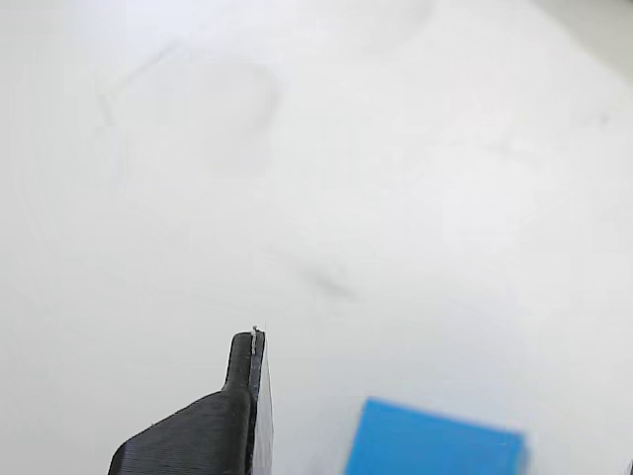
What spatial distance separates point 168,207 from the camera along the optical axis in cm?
30.5

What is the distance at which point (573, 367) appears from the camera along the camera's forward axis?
222mm

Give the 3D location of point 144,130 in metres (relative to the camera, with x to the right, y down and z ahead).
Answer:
(-0.096, -0.056, 0.330)

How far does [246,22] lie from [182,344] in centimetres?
17.7

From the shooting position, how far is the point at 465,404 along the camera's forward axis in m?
0.227

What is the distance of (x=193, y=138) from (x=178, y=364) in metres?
0.113

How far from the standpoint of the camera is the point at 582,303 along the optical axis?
23.2 cm

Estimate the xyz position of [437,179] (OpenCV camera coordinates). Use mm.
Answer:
(42, -25, 275)

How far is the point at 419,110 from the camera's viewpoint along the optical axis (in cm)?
29.4

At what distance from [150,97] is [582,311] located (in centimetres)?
23.8

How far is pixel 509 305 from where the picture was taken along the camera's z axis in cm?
24.0

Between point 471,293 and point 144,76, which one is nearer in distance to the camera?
point 471,293

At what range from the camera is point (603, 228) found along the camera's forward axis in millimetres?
244

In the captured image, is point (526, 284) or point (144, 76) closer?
point (526, 284)

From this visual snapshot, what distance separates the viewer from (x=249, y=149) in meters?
0.307

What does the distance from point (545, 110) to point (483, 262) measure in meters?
0.079

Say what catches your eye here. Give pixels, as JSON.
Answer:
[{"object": "cube", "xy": [433, 450]}]
